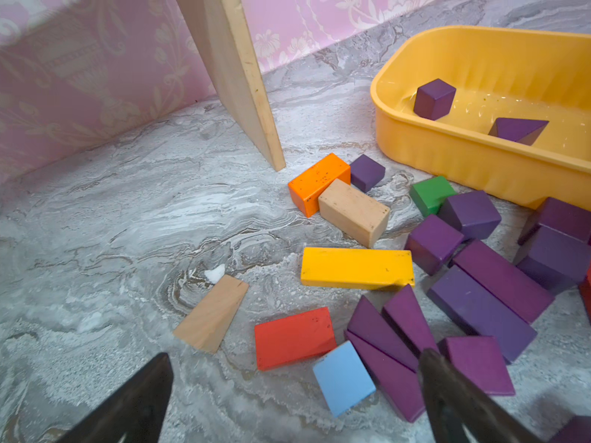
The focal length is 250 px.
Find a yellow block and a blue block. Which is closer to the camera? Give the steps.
Yellow block: at (332, 267), depth ~ 21.3 cm
Blue block: at (347, 385), depth ~ 15.5 cm
Compare the depths: 15.5 < 21.3
Closer: blue block
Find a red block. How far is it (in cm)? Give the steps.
Position in the image: (292, 339)
Opposite edges: (256, 349), (332, 328)
Size in the image = sqrt((332 - 256)**2 + (349 - 328)**2) = 79 px
True size ~ 5.9 cm
Distance = focal length * true size / size in the image = 250 * 5.9 / 79 = 18.7 cm
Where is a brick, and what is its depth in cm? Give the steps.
Position in the image: (521, 294)
Opposite edges: (491, 294), (514, 265)
Size in the image = sqrt((514 - 491)**2 + (294 - 265)**2) = 37 px
True size ~ 2.8 cm
Distance = focal length * true size / size in the image = 250 * 2.8 / 37 = 18.9 cm
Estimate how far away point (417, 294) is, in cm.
20.4
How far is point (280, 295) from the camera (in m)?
0.22
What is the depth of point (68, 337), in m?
0.24
